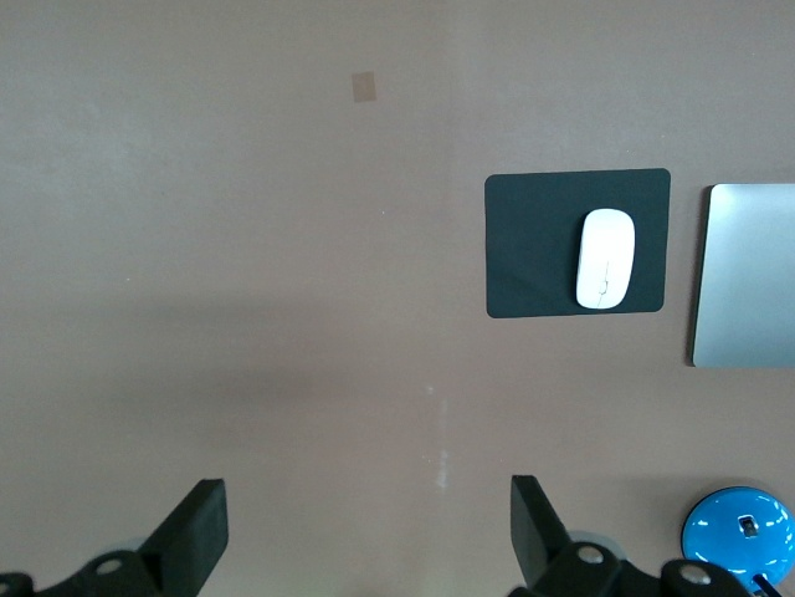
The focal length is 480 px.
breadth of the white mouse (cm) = 5.9
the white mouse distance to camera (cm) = 53.5
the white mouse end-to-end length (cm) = 11.4
